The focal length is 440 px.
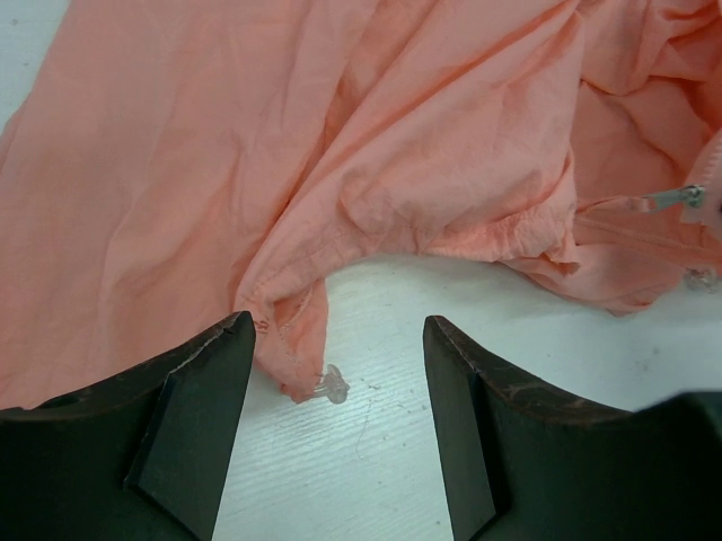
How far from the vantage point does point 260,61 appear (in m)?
0.23

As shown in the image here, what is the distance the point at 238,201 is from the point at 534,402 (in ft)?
0.56

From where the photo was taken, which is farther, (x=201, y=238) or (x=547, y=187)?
(x=547, y=187)

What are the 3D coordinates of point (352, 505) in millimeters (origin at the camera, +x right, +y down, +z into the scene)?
(0, 124, 236)

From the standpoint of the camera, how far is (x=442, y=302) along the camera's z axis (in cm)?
26.9

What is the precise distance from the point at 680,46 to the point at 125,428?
0.36 m

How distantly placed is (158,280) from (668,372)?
348mm

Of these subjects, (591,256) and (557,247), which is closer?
(557,247)

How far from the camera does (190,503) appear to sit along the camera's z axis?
9.7 cm

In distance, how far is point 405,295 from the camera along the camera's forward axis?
0.859ft

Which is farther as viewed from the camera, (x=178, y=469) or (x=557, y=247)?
(x=557, y=247)

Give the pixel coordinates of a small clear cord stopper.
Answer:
[331, 386]

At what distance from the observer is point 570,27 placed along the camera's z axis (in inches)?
10.46

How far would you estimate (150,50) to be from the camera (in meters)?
0.22

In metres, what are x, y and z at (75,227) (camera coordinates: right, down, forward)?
(-0.126, -0.022, 0.199)

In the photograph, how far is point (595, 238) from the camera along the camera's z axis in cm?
27.8

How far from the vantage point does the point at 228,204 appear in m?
0.21

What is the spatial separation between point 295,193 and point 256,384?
10.0cm
